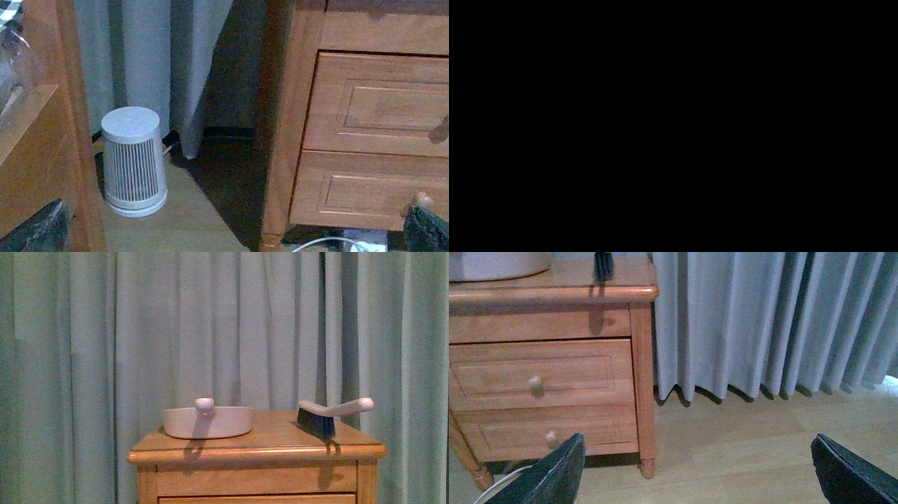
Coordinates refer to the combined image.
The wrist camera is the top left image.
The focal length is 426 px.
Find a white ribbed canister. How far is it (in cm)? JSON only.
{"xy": [133, 160], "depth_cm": 82.2}
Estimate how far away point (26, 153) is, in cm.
35.6
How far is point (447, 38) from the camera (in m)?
0.502
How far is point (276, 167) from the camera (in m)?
0.625
